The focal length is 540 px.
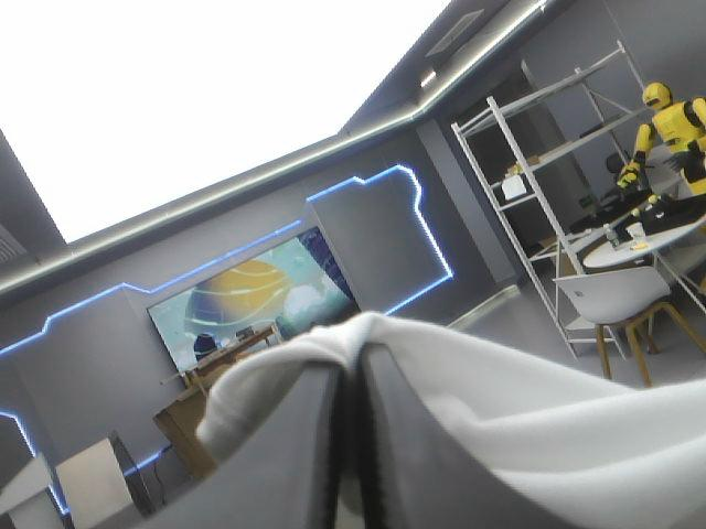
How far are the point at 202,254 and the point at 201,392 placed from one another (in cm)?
174.9

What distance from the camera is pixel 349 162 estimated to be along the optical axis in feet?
20.801

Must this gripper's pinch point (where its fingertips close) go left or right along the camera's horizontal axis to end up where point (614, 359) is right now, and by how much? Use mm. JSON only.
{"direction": "right", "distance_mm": 1663}

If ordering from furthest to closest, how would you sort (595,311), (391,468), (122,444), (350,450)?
(122,444) > (595,311) > (350,450) > (391,468)

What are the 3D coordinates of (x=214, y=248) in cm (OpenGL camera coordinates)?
(-133.6, -11.2, -543.8)

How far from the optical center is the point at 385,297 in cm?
584.5

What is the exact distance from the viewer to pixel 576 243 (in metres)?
3.743

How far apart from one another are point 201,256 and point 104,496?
2.216m

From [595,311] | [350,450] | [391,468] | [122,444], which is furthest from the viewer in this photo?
[122,444]

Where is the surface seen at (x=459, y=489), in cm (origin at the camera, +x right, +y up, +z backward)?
(1.3, -3.0, -6.6)

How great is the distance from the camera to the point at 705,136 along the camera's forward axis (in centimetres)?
344.8

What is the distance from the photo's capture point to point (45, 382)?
15.065 ft

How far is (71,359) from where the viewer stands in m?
4.700

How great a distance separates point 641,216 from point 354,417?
3731mm

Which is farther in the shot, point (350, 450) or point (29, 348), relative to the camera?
point (29, 348)

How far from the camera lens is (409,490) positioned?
6.5 cm

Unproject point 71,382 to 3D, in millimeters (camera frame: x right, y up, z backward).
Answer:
(-2336, -1230, -4640)

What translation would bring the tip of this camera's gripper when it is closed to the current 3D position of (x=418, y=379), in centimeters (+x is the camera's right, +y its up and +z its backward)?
(1.4, -0.1, -0.5)

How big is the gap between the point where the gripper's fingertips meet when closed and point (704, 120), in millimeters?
4029

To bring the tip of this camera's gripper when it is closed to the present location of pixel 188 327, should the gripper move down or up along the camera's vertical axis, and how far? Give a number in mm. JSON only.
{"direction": "down", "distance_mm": 805}

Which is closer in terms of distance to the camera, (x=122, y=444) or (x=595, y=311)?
(x=595, y=311)

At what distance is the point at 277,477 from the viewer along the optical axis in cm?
6.9

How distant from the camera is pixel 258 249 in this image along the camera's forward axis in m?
5.557

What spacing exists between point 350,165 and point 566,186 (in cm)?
239.5

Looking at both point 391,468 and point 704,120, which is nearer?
point 391,468

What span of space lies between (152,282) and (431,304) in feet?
9.390

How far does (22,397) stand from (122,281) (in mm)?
1215
